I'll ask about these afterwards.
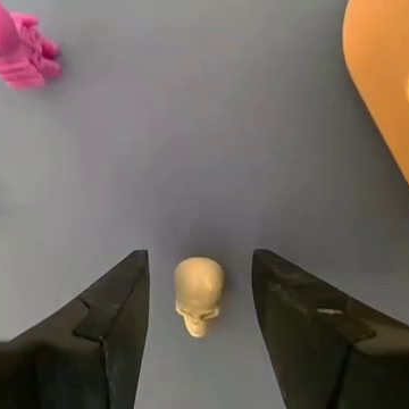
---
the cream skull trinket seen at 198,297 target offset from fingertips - 0.2 cm to the left, then 0.6 cm down, then 0.7 cm back
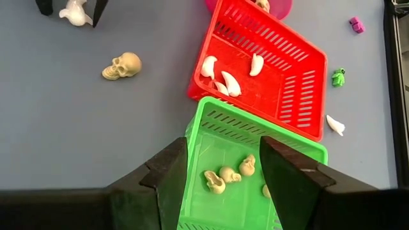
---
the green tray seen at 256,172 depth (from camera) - 23.5 cm
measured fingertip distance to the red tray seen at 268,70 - 19.8 cm
